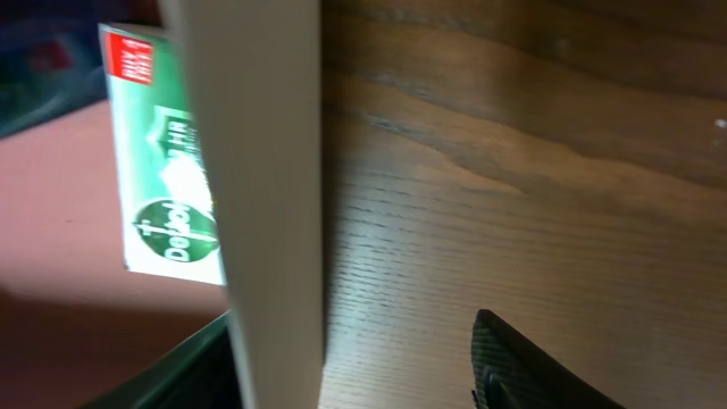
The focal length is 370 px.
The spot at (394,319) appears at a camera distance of 0.181 m.
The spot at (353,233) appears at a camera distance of 0.158 m.
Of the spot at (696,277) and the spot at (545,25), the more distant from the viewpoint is the spot at (696,277).
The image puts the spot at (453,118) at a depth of 0.132 m.
